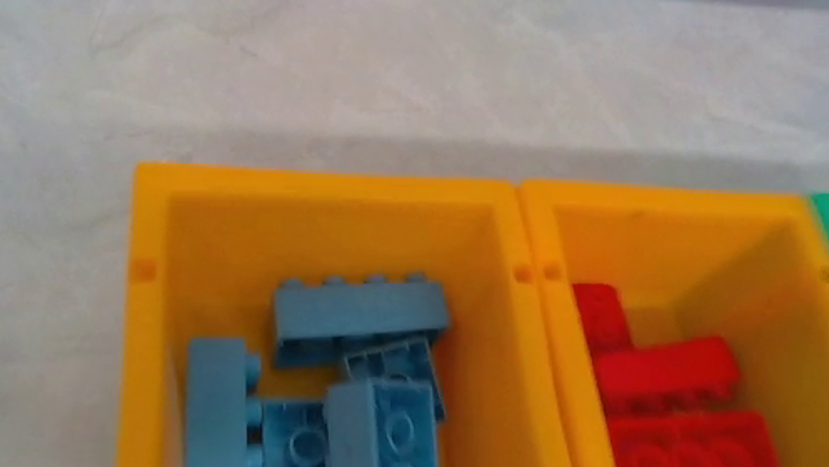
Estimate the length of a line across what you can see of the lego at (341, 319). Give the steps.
True span ≈ 6.2 cm
Opposite edges: (276, 325), (447, 311)
Apparent span = √((447 − 276)² + (325 − 311)²) = 172 px
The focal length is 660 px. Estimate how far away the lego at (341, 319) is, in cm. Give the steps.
Depth = focal length × true span ÷ apparent span = 660 × 6.2 ÷ 172 = 23.8 cm
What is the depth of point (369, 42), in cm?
33.3
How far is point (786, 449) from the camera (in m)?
0.242
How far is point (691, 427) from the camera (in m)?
0.231
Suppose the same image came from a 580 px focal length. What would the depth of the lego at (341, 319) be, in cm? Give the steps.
Depth = focal length × true span ÷ apparent span = 580 × 6.2 ÷ 172 = 20.9 cm
